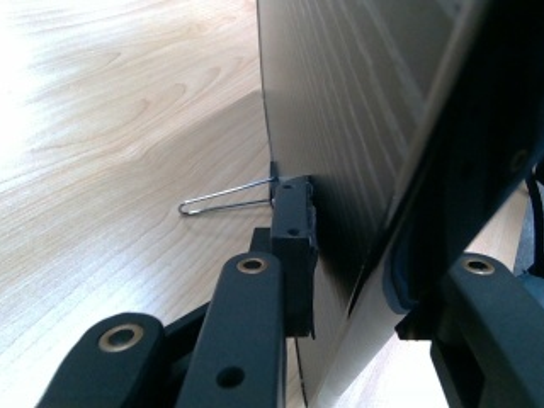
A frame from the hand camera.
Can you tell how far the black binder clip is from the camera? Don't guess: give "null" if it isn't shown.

~9.2 cm

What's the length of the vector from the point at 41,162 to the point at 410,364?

~29.0 cm

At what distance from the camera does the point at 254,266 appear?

~8.1 cm

